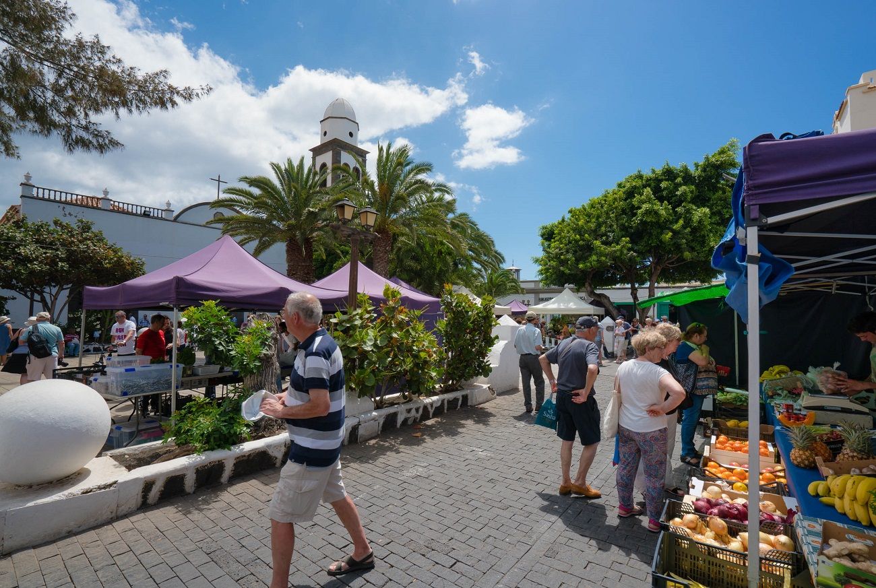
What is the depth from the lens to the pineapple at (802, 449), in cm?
334.8
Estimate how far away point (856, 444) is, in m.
3.111
